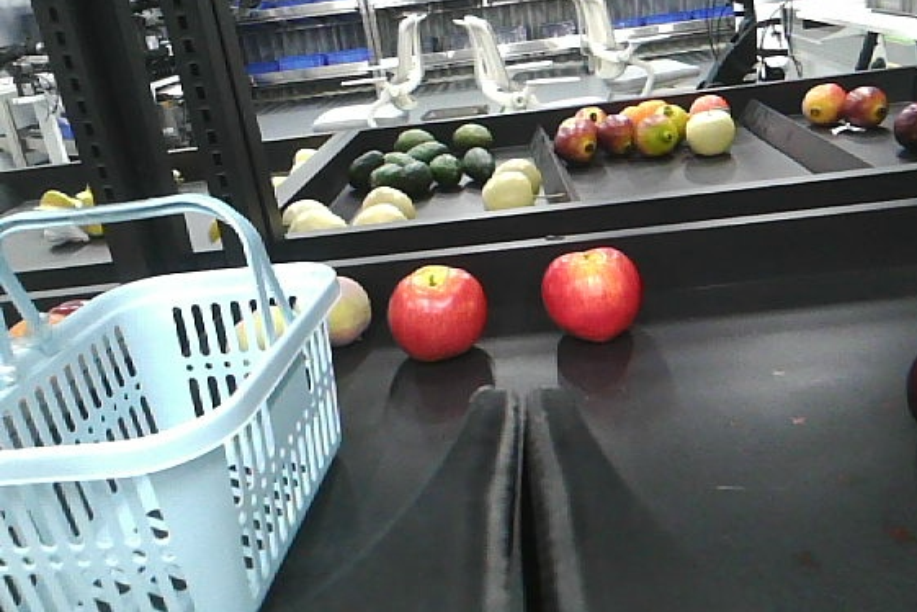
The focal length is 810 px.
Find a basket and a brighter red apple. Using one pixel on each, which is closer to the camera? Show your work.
Basket: at (172, 434), depth ≈ 41.5 cm
Brighter red apple: at (590, 287), depth ≈ 76.5 cm
Compare the depths: 41.5 < 76.5
Closer to the camera: basket
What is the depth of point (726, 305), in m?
0.843
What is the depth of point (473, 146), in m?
1.599
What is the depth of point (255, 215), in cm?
94.0
